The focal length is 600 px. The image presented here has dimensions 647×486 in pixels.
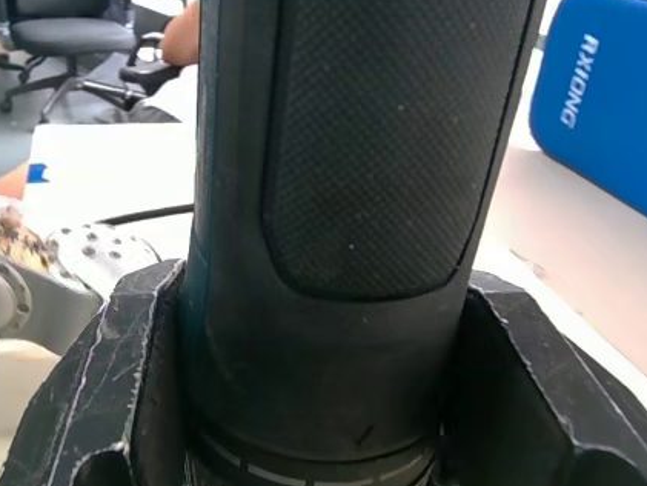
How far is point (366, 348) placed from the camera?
0.217 feet

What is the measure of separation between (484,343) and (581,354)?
0.034 feet

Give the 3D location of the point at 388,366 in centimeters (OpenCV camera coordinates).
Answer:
(0.7, 1.4, 6.9)

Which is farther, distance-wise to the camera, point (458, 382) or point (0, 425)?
point (0, 425)

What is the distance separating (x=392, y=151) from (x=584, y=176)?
0.689 m

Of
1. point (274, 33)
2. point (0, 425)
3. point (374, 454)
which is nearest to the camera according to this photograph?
point (274, 33)

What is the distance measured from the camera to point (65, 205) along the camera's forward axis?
1.639ft

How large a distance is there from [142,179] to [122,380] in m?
0.528

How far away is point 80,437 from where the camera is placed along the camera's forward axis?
0.056 meters

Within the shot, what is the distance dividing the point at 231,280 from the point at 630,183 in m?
0.653

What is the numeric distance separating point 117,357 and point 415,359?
3.3 centimetres

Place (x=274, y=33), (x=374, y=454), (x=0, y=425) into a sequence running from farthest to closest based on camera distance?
1. (x=0, y=425)
2. (x=374, y=454)
3. (x=274, y=33)

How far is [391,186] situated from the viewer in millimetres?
58

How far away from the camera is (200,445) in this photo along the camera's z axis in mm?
76

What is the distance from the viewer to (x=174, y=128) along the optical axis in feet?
2.258

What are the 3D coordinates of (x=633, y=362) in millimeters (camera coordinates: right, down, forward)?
(202, 77, 417)

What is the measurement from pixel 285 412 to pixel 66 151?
0.592 metres

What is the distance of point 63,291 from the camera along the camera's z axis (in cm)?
24.6

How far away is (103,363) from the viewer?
6.2 centimetres

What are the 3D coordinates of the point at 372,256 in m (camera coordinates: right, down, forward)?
(0.005, 0.001, 0.061)

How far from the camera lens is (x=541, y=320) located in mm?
72

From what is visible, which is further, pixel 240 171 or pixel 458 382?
pixel 458 382

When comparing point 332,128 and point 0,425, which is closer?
point 332,128
